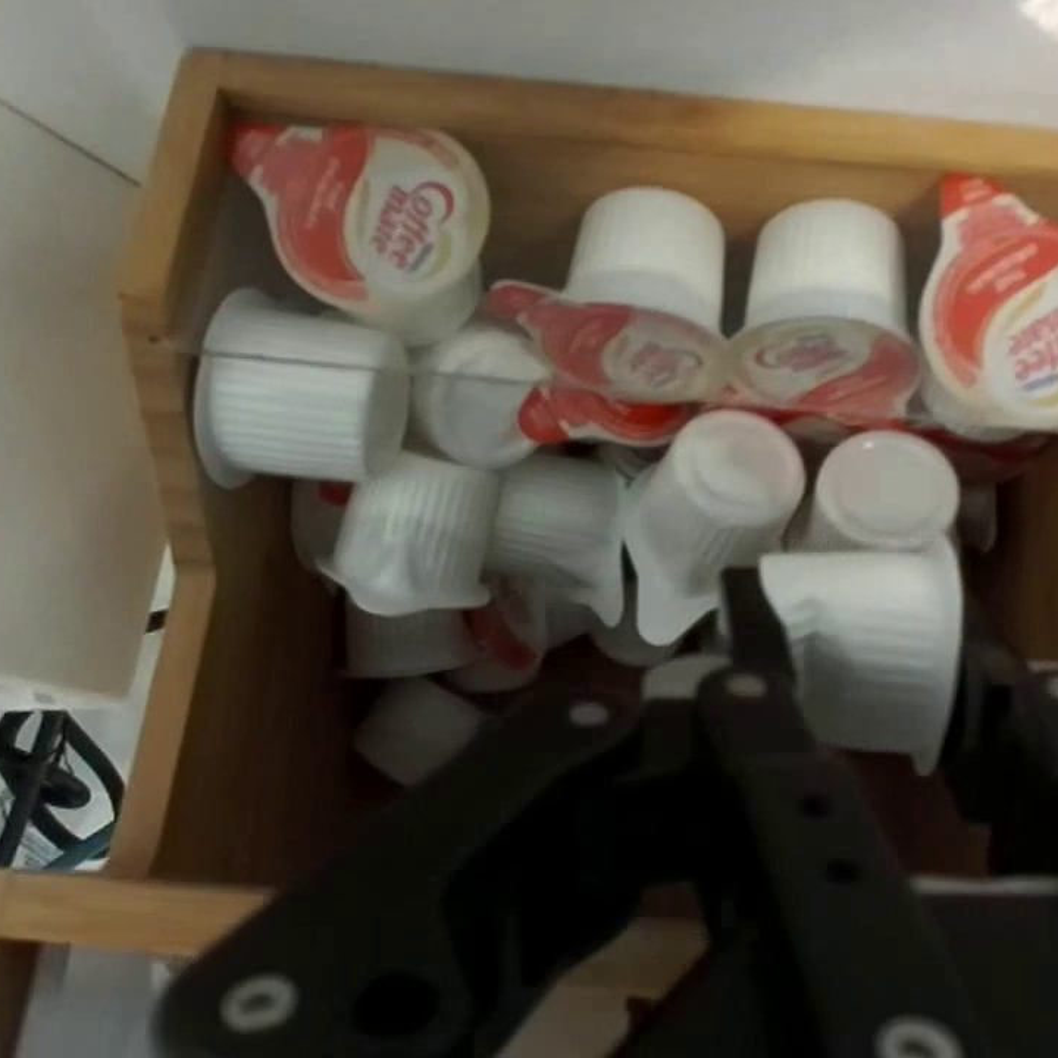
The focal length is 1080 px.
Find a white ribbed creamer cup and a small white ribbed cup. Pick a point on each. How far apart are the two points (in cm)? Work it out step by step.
White ribbed creamer cup: at (870, 604), depth ≈ 16.0 cm
Small white ribbed cup: at (420, 512), depth ≈ 20.4 cm
Gap in the image plane ≈ 7.7 cm
Depth gap = 20.4 - 16.0 = 4.4 cm
Total distance = √(gap in the image plane² + depth gap²) = √(7.7² + 4.4²) = 8.9 cm
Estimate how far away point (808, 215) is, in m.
0.19
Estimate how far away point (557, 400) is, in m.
0.20
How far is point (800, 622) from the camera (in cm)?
15.9
